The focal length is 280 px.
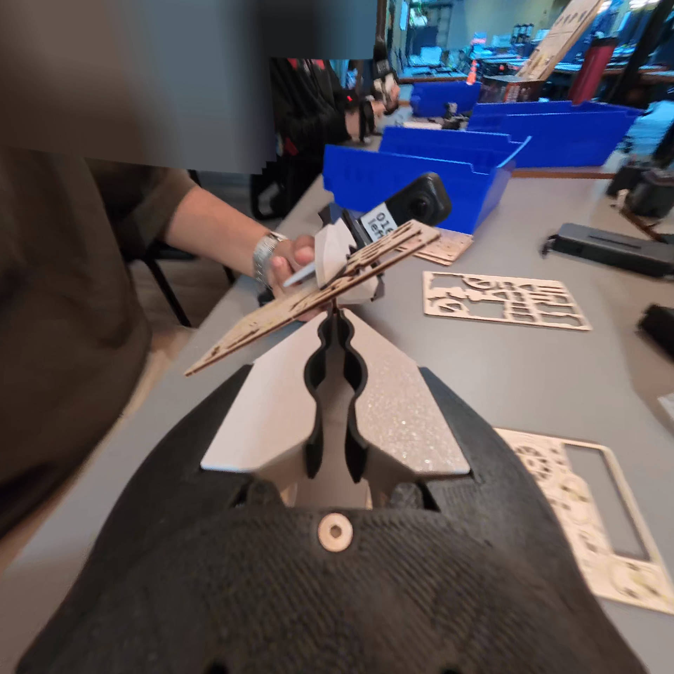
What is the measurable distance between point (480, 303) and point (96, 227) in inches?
17.24

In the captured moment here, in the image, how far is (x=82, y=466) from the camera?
27.9cm

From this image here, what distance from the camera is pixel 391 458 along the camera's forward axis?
0.217 ft

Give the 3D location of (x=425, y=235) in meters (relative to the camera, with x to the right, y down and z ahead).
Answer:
(0.042, -0.048, 0.135)

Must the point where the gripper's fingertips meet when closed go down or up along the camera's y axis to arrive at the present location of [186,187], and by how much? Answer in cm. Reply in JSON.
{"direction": "up", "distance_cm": 18.4}

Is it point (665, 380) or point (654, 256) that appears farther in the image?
point (654, 256)

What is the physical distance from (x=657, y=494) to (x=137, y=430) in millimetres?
375

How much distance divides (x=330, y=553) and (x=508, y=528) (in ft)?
0.114

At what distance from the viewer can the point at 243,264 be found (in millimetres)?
366

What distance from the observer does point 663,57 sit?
8.673ft

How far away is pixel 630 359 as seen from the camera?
10.43 inches

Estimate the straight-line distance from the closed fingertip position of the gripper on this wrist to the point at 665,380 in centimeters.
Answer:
30.7

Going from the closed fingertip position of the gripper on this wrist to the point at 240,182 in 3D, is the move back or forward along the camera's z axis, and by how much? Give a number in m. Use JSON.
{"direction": "forward", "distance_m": 2.705}

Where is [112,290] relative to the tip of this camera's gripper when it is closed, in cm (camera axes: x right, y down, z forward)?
(-25.7, -3.9, 17.2)

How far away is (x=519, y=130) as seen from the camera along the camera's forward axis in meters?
0.621

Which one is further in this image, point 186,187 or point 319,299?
point 186,187

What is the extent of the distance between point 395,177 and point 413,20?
6.284m

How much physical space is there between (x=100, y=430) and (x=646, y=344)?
0.553 m

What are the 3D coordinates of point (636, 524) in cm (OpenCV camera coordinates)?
(18.3, 11.5, 17.3)

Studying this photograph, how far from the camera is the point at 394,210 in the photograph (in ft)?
0.894

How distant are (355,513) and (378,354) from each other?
0.183 ft

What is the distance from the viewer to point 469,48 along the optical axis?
14.665 feet

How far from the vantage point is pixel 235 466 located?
0.064m

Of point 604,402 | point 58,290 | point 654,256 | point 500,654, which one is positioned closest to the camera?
point 500,654

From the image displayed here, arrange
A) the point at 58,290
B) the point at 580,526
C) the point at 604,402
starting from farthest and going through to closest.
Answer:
1. the point at 58,290
2. the point at 604,402
3. the point at 580,526

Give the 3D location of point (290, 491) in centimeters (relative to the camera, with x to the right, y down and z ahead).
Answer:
(-2.9, 9.6, 17.5)

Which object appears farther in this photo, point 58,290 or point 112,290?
point 112,290
